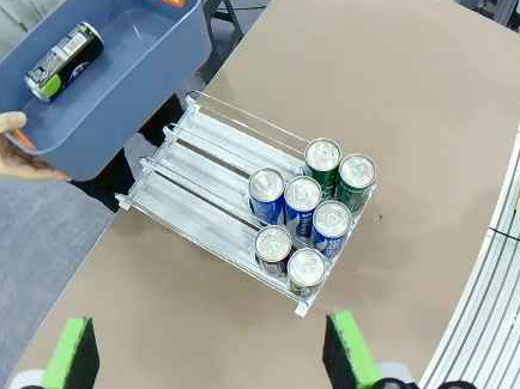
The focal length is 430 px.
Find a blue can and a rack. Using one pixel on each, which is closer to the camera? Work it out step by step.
Blue can: pixel (266, 182), depth: about 59.3 cm
Rack: pixel (189, 188), depth: about 75.7 cm
Depths: 59.3 < 75.7
Closer to the camera: blue can
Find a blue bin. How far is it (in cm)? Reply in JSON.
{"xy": [146, 14], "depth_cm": 63.2}
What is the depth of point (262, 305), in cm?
66.6
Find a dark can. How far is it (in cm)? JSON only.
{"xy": [80, 47], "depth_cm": 56.7}
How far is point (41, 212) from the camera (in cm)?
183.5
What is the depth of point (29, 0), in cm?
56.8
